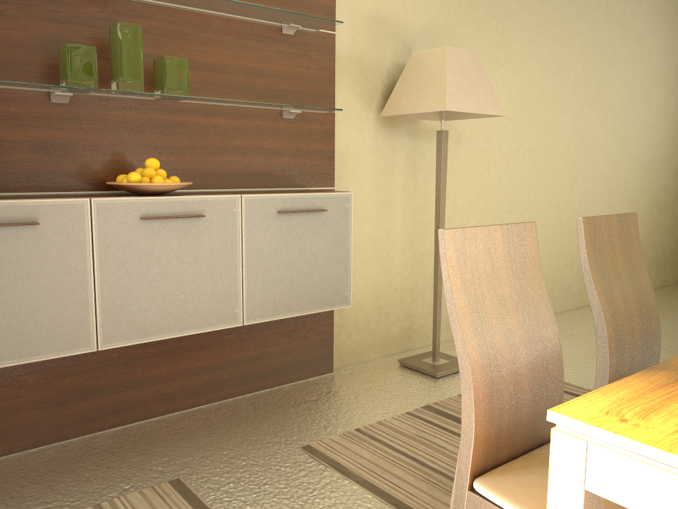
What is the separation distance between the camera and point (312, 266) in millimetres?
2858

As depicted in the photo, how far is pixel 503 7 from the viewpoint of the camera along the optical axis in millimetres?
4083

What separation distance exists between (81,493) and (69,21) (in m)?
1.79

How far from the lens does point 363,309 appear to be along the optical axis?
11.8ft

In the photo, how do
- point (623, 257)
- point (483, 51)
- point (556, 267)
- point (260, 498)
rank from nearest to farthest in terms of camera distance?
point (623, 257) → point (260, 498) → point (483, 51) → point (556, 267)

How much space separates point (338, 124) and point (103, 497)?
213 cm

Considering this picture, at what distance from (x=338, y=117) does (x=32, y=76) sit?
1531 millimetres

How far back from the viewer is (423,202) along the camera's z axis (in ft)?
12.5

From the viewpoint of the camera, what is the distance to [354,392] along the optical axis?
317cm

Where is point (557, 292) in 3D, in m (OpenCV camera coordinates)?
(1.75, 0.30, 4.89)

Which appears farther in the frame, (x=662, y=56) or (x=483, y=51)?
(x=662, y=56)

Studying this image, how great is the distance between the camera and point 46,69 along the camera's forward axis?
2376mm

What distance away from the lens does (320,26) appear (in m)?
2.99

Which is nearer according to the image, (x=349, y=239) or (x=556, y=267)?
(x=349, y=239)

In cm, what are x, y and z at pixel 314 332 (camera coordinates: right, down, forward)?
(-13, 43, 335)

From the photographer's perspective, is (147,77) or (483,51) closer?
(147,77)

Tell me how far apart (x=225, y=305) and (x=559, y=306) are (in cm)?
326

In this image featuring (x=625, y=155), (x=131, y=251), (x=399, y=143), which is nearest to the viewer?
(x=131, y=251)

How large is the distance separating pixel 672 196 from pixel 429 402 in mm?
4289

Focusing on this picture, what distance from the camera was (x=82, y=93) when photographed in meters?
2.35

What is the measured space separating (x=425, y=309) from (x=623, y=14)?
10.3 ft

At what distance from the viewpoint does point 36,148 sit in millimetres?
2388

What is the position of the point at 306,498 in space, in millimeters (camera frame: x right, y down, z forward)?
(-114, 857, 2151)
